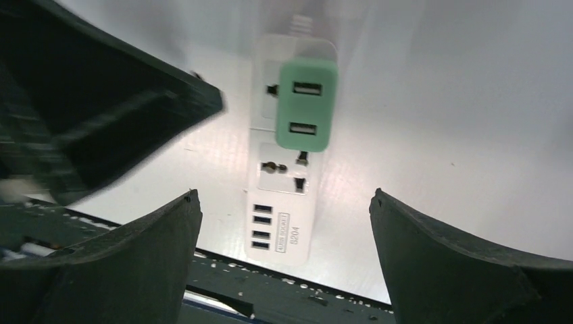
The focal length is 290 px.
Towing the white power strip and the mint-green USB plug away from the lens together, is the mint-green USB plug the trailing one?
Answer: yes
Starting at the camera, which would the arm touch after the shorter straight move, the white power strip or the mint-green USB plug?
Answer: the mint-green USB plug
